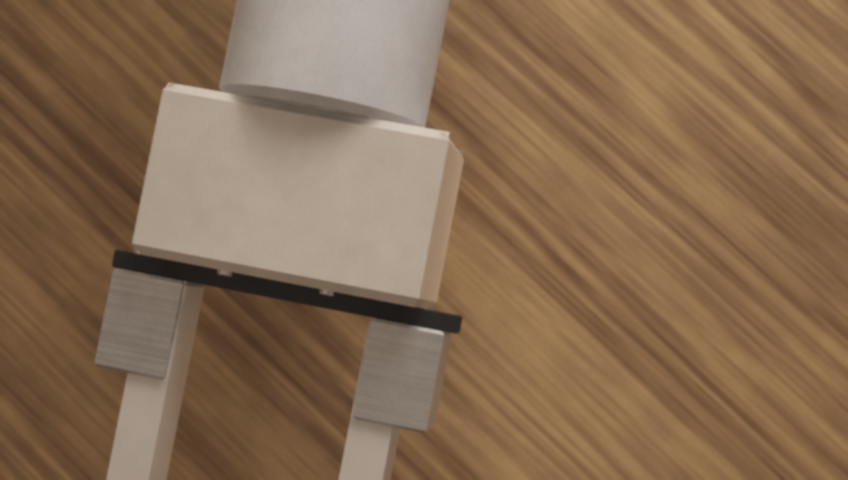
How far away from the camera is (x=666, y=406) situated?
616mm

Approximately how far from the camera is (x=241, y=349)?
0.620 metres

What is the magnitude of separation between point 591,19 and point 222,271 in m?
0.252

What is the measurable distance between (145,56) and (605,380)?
24.6 cm

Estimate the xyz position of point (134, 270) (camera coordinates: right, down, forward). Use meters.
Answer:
(-0.096, 0.010, 0.480)

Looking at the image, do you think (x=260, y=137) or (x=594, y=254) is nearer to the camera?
(x=260, y=137)

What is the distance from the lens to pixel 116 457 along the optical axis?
1.549ft

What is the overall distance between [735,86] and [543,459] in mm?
184

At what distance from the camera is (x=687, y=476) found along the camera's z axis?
0.611 meters

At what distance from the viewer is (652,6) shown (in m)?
0.643

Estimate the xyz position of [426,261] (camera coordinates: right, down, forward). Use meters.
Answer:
(0.001, 0.007, 0.450)

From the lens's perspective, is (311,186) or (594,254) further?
(594,254)

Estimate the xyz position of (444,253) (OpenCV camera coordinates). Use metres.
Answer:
(0.007, 0.005, 0.495)

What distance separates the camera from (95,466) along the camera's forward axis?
2.008ft

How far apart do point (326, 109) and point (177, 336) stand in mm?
90

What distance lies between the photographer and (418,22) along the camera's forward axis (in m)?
0.462

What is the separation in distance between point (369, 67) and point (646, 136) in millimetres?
215

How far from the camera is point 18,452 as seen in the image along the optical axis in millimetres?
613

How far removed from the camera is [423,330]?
0.461m

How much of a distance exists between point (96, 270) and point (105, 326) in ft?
0.514

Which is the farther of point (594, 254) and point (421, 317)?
point (594, 254)
